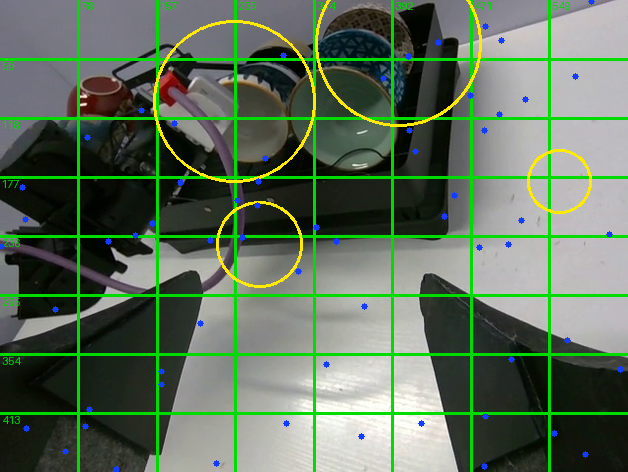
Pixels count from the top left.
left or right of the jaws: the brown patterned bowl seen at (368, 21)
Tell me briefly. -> Hmm, right.
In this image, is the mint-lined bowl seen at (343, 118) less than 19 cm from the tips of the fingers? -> no
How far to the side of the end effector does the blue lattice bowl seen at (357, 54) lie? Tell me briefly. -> From here, 4.1 cm right.
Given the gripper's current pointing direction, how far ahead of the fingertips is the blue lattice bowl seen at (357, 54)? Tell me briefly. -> About 33.2 cm along the axis.
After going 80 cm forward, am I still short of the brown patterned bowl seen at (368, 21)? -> no
